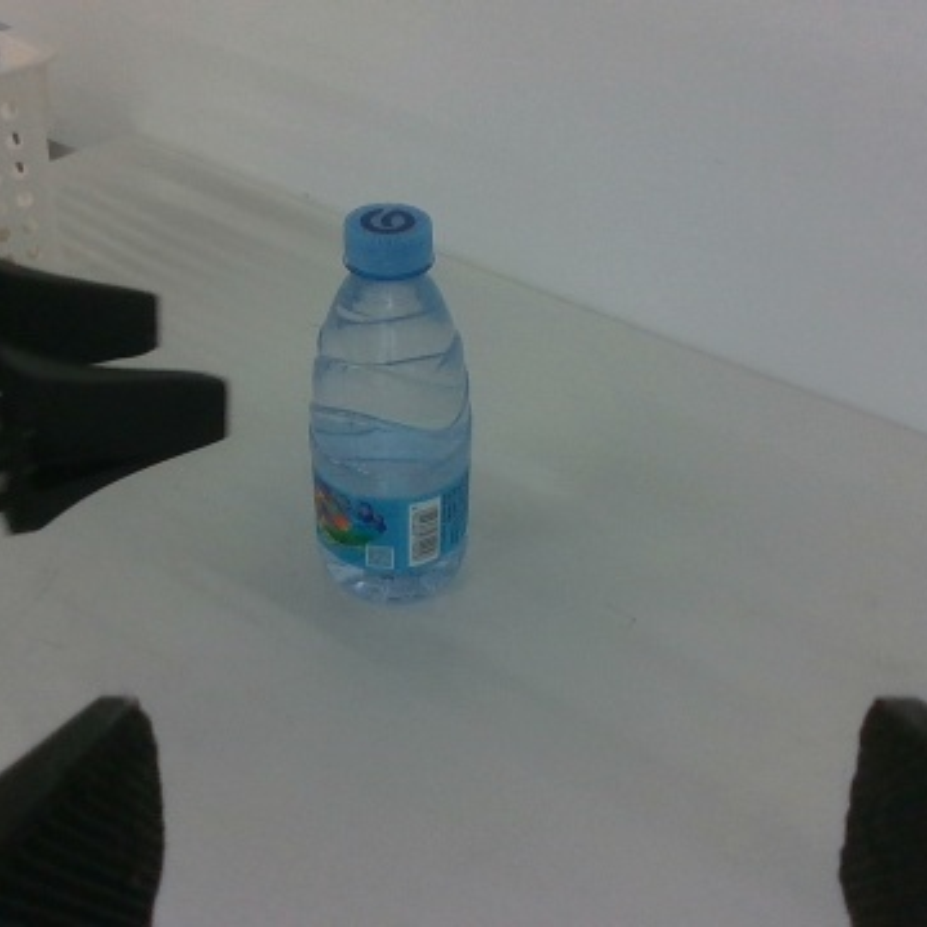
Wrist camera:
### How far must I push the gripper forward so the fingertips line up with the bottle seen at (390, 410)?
31.0cm along the approach axis.

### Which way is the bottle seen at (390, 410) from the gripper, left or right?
Left, no doubt.

